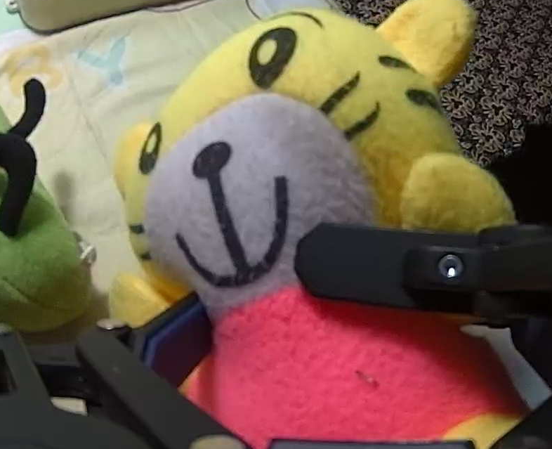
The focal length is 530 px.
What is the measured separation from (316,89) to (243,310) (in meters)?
0.058

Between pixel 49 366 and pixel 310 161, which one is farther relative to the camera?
pixel 310 161

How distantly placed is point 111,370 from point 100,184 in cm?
19.3

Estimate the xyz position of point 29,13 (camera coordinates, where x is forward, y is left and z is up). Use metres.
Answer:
(0.292, 0.166, 0.128)

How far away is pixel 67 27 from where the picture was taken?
0.310 meters

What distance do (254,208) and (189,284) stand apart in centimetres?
3.0

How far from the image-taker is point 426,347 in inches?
4.56

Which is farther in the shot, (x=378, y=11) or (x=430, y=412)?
(x=378, y=11)

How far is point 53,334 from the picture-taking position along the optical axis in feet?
0.726

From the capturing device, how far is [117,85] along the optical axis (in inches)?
11.58

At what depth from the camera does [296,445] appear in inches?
2.55

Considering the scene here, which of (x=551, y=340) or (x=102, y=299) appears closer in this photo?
(x=551, y=340)

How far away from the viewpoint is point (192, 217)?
134mm

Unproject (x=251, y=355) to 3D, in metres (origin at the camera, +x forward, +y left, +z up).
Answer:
(0.127, 0.007, -0.032)

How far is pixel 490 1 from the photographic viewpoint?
0.649 metres

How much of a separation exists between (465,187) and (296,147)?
42 mm

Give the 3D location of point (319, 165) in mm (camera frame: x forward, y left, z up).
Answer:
(123, -10, 14)

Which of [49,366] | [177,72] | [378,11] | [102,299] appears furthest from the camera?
[378,11]

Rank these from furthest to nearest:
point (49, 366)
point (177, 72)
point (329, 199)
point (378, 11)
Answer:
point (378, 11), point (177, 72), point (329, 199), point (49, 366)

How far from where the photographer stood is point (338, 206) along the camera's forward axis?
123mm

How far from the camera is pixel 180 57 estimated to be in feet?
1.028

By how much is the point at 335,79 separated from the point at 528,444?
0.310 ft

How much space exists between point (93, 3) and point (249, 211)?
0.248 meters
